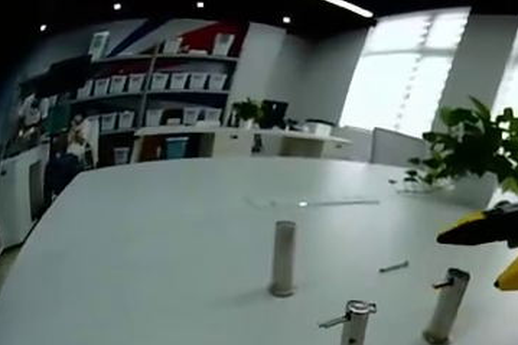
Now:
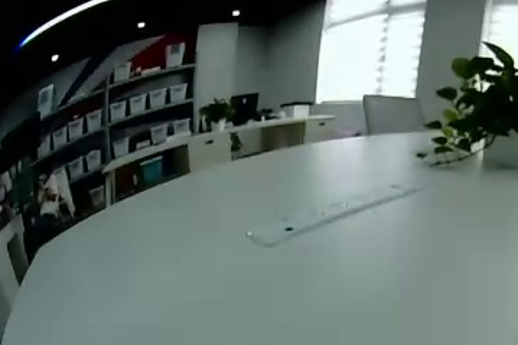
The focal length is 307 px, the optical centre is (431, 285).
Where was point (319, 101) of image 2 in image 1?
[342, 125]
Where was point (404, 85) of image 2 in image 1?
[420, 126]
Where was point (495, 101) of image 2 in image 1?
[464, 147]
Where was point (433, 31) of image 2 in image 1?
[456, 78]
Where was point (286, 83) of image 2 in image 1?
[316, 99]
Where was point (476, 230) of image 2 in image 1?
[396, 228]
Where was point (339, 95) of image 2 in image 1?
[361, 124]
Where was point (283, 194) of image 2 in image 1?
[279, 185]
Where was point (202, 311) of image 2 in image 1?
[207, 224]
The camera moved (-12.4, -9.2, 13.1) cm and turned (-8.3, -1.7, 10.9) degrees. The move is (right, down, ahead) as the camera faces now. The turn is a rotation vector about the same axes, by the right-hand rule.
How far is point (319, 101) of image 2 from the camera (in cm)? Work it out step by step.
Same point in image 1: (342, 125)
Lens distortion: too large to triangulate
Estimated depth ≈ 341.8 cm
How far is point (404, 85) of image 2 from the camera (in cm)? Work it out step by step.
Same point in image 1: (420, 126)
Lens distortion: too large to triangulate
Estimated depth ≈ 270.1 cm
